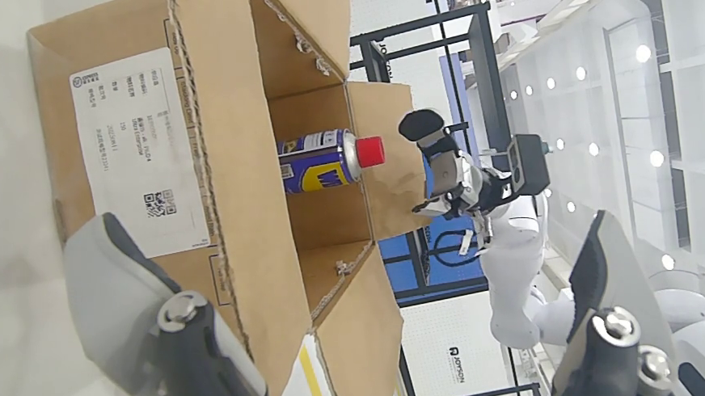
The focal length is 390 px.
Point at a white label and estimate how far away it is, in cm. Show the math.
Location: (136, 138)
Edge pixels: (117, 61), (160, 256)
Apparent size = sqrt((160 - 117)**2 + (256 - 61)**2) = 200 px
Real size ~ 12.7 cm
Depth = focal length * real size / apparent size = 390 * 12.7 / 200 = 24.8 cm
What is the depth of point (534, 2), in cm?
558.9
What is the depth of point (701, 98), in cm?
433.5
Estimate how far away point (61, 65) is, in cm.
24.2
